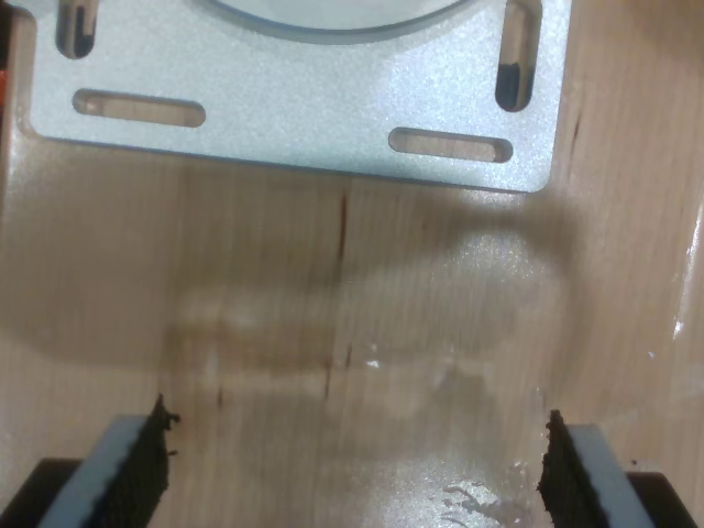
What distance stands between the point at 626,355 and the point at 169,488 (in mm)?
130

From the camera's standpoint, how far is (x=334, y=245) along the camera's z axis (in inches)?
7.04

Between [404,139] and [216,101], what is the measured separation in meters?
0.05

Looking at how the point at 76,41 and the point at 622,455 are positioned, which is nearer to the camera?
the point at 76,41

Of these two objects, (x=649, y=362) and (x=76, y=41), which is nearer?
(x=76, y=41)

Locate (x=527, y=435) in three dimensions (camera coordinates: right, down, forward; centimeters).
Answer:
(4.6, 4.8, 18.7)

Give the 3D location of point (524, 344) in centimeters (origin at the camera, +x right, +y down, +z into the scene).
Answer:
(4.5, 2.3, 18.4)

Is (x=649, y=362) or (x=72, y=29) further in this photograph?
(x=649, y=362)

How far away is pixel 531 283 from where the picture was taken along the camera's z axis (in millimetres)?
183

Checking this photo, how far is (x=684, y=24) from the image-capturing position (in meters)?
0.18

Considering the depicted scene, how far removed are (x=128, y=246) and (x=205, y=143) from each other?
3.4 centimetres

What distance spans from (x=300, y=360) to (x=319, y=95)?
7.0cm

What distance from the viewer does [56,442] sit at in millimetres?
180

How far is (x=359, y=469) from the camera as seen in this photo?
0.18m

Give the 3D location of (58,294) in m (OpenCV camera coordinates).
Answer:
(-0.079, 0.009, 0.176)

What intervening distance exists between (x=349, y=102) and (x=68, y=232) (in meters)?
0.08

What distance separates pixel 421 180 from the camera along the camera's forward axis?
0.18 meters

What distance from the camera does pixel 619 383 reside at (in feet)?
0.61

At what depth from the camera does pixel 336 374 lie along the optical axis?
0.598 ft

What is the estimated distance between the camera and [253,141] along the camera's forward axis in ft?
0.56

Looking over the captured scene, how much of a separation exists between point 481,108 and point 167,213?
0.282ft
